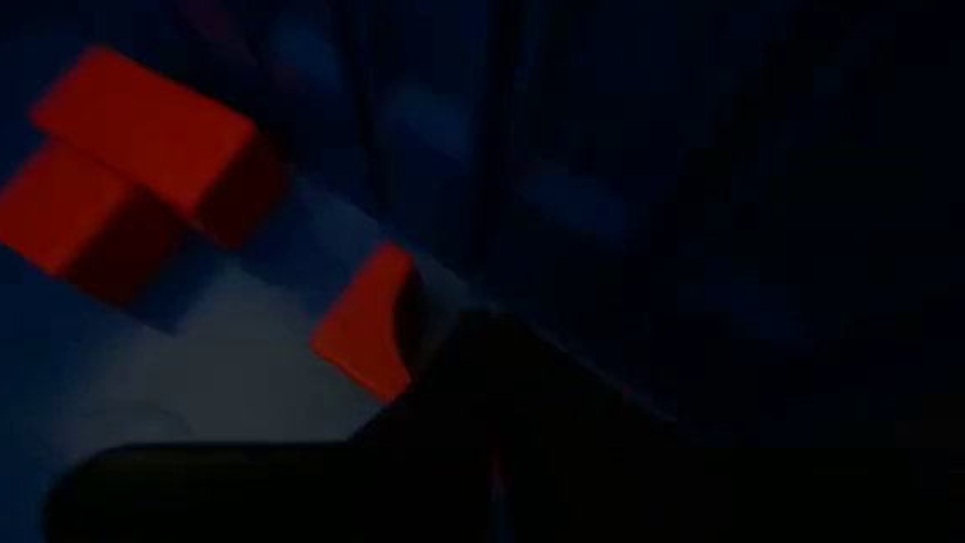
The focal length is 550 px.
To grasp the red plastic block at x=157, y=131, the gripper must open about three centimetres.
